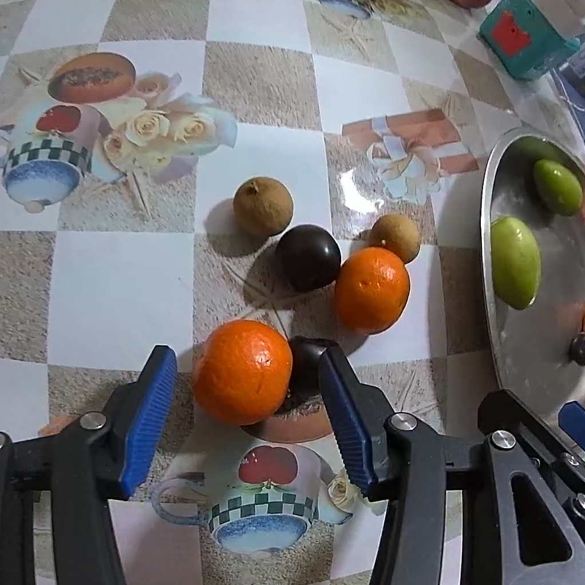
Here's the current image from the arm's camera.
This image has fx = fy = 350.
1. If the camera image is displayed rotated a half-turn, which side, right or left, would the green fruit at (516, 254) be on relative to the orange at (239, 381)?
left
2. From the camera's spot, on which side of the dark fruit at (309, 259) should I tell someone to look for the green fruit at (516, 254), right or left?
right
